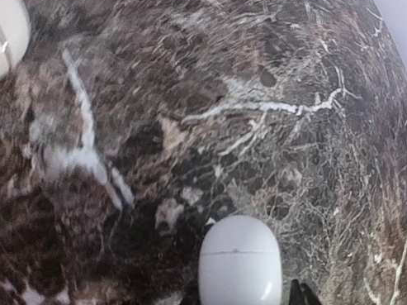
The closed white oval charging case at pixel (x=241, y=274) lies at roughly 8 cm from the camera.
